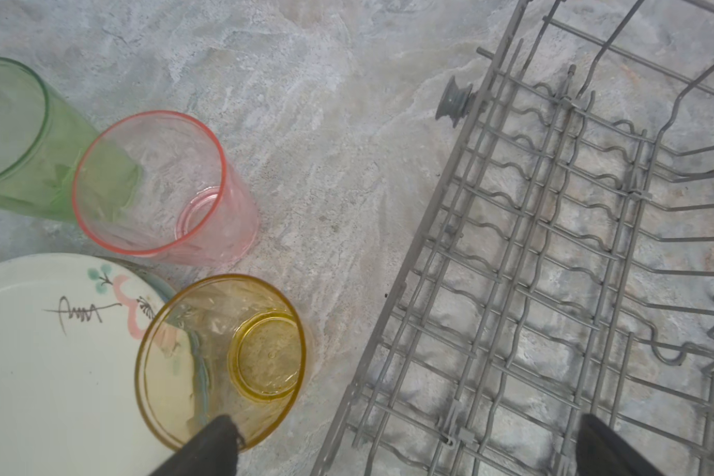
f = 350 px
If air were blown at the cream floral plate at x=25, y=372 from the outside inward toward the photo's middle, which way would the cream floral plate at x=25, y=372 be pushed, right or left?
right
Turned upside down, would this picture show the yellow tumbler on the gripper's right?
yes
Which direction, left or right, would a camera pan that heads toward the yellow tumbler?
left
